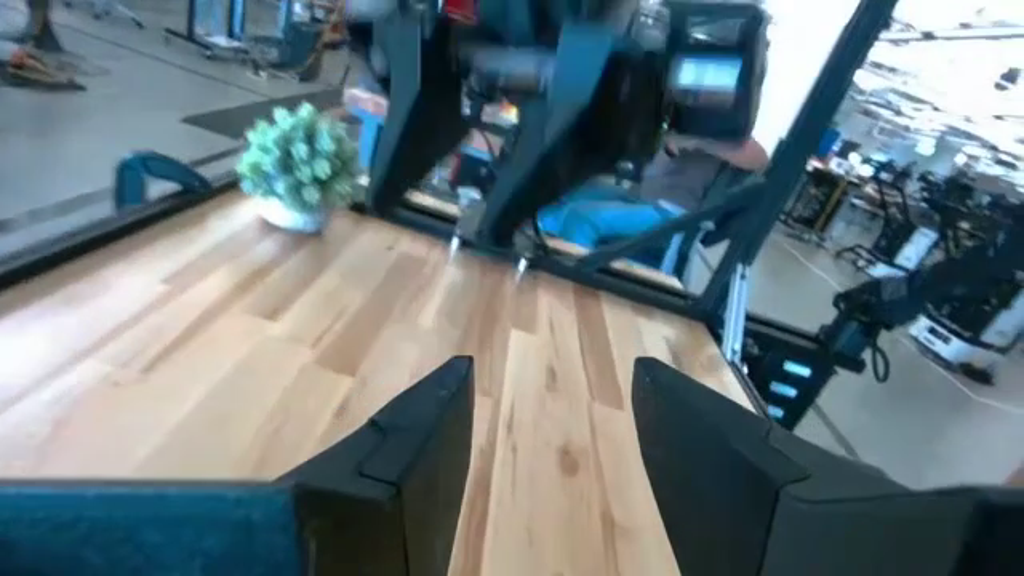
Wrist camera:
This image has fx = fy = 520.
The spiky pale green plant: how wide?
roughly 13.2 cm

